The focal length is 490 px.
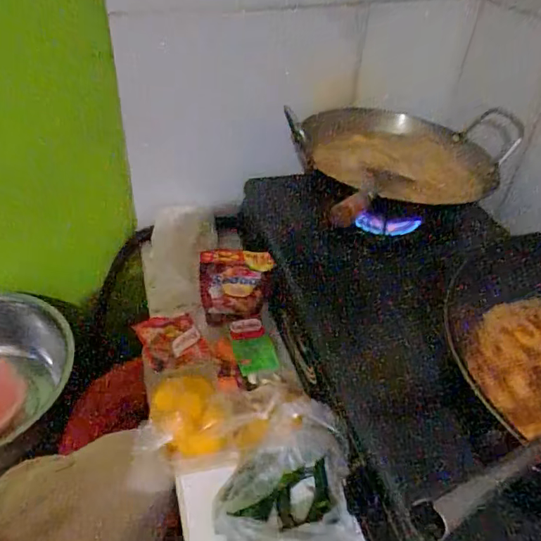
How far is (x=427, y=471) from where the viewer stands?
0.50m

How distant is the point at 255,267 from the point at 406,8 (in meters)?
0.38

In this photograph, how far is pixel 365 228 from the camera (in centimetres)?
80.8

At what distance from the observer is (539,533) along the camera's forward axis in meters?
0.46

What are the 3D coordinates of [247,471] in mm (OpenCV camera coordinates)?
(-25, 223, 539)

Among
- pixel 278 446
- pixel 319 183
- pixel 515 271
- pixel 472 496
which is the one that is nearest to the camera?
pixel 472 496

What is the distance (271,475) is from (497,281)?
35.7 cm

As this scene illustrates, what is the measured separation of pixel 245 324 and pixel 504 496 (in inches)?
14.78

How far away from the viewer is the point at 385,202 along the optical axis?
776mm

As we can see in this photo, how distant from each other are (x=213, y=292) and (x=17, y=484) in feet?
1.15

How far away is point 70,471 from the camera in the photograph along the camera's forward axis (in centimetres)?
55.1

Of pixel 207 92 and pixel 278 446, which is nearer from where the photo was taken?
pixel 278 446

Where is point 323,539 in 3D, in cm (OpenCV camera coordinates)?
(5.2, 26.2, 47.8)

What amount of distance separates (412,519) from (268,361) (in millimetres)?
267

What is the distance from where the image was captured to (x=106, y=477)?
553 mm

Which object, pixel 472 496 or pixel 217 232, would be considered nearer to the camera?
pixel 472 496

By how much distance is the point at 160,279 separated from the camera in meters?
0.88

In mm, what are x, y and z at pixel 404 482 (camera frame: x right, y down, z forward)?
(134, 215, 503)

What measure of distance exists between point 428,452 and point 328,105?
53.7 centimetres

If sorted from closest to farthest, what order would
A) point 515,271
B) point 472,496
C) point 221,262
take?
point 472,496
point 515,271
point 221,262

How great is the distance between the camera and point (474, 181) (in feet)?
2.75

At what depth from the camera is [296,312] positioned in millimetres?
715

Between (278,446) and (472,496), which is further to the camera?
(278,446)
